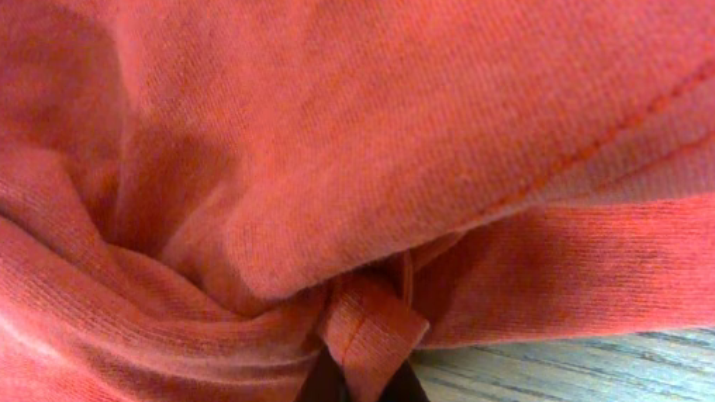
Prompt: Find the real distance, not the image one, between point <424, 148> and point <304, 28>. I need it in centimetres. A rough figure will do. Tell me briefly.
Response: About 3 cm, straight-line.

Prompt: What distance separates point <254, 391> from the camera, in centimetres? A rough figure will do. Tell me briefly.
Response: It's roughly 10 cm from the lens.

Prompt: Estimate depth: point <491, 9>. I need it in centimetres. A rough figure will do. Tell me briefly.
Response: About 6 cm.

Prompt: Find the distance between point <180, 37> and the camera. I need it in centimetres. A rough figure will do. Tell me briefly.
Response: Approximately 8 cm.

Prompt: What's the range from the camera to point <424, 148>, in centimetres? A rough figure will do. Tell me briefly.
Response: About 6 cm.

